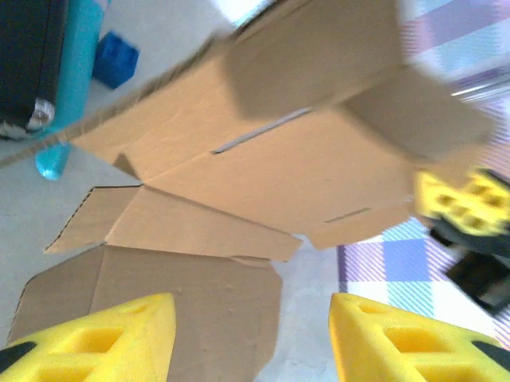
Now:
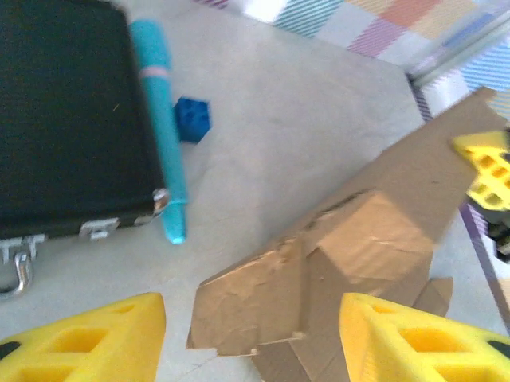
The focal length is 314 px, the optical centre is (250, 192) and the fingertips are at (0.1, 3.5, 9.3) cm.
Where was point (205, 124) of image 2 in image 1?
[128, 72]
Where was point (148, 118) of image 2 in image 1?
[62, 26]
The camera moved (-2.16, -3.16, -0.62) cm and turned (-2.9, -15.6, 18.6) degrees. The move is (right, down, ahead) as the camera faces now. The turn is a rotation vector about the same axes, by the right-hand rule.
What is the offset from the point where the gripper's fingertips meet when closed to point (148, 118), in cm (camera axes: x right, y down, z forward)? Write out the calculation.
Same point in image 1: (62, 26)
Lens distortion: small
With the camera's turn undone = (62, 26) rotated by (2.9, 15.6, -18.6) degrees = (121, 78)
Disparity in y = 78 − 118 = -40 px
Pixels from centre = 78 − 192 = -114 px
Depth = (focal length × move down − pixels from centre × move ahead) ÷ disparity = (314 × (-3.16) − (-114) × (-0.62)) ÷ (-40) = (-992.24 − 70.68) ÷ (-40) = -1062.92 ÷ (-40) = 26.6 cm
Right of the camera = (x − centre x) × depth ÷ focal length = (148 − 250) × 26.6 ÷ 314 = -8.6 cm
Down from the camera = (y − centre y) × depth ÷ focal length = (118 − 192) × 26.6 ÷ 314 = -6.3 cm
From the fingertips = (right, down, depth) − fingertips = (-8.6, -6.3, 26.6) − (0.1, 3.5, 9.3) = (-8.7, -9.8, 17.3) cm
Between the fingers? no
